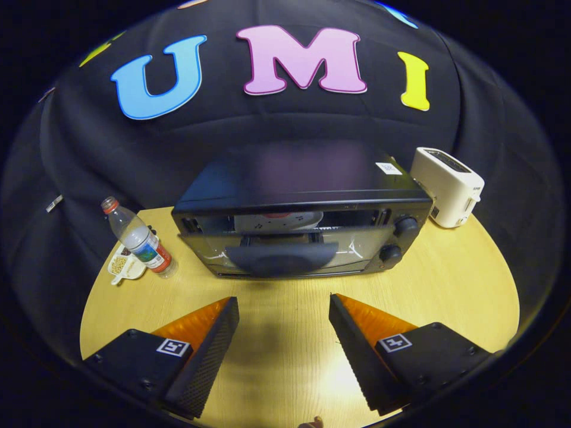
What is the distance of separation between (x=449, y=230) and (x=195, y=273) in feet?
1.841

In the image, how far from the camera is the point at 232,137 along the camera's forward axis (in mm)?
514

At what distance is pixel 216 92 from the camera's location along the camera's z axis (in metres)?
0.410

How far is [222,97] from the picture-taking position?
1.387 feet

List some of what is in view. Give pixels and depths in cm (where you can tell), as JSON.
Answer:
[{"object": "table", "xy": [433, 297], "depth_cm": 22.7}, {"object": "small dish", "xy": [125, 266], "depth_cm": 31.5}, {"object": "water bottle", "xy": [139, 238]}, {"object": "toaster oven", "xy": [303, 220]}, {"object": "wide dark handle", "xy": [282, 258]}, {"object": "white toaster", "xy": [448, 187], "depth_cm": 30.9}]

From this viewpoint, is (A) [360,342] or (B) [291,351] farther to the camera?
(B) [291,351]

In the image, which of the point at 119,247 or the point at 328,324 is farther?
the point at 119,247

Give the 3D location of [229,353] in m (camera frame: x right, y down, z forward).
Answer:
(-0.080, 0.227, 0.199)

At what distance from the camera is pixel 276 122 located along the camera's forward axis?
50.2cm

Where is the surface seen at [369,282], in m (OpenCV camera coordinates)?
(0.135, 0.125, 0.274)

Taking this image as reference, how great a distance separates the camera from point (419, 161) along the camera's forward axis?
1.301 ft

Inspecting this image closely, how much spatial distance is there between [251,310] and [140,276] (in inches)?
9.91

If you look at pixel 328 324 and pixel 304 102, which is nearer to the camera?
pixel 328 324

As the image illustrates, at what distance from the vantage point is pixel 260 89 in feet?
1.391

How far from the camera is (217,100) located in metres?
0.429

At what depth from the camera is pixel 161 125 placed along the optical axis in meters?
0.437

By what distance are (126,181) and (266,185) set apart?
0.649 metres

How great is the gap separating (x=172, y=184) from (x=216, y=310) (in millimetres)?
614
